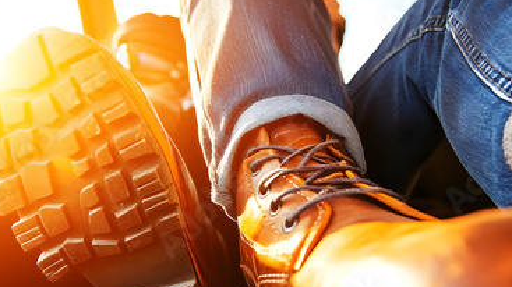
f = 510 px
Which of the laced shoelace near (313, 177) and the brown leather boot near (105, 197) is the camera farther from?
the brown leather boot
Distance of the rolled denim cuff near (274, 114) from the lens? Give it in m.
0.381 meters
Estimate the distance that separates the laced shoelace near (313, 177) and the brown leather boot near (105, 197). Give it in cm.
16.4 centimeters
